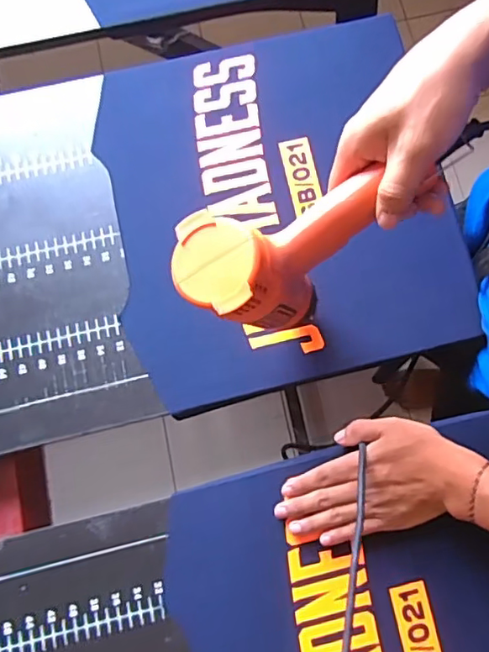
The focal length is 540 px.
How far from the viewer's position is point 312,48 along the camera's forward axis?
628mm

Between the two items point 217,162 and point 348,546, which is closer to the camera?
point 348,546

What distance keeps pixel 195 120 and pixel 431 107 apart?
15.12 inches

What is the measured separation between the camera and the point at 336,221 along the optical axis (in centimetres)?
36.1

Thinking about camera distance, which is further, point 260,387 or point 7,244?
point 7,244

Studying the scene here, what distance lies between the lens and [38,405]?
0.594m

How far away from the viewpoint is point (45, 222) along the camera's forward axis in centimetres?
63.5

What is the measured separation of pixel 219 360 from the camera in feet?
1.869

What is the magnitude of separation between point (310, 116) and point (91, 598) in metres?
0.545

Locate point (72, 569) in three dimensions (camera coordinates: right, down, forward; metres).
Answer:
(-0.155, 0.229, 0.556)

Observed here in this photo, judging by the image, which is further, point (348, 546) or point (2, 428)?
point (2, 428)

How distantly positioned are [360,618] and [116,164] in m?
0.534

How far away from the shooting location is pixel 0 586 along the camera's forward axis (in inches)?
22.29

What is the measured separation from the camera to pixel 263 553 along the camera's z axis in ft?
1.779

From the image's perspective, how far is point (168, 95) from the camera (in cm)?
65.0

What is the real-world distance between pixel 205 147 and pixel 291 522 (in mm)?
411

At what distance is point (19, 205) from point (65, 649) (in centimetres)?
45.0

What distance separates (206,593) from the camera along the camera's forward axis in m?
0.539

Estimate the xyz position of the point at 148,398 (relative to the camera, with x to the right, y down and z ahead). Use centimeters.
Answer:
(-9.1, 7.2, 57.6)

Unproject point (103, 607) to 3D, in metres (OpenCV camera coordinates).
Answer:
(-0.124, 0.260, 0.543)

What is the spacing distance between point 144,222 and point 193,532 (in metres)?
0.322
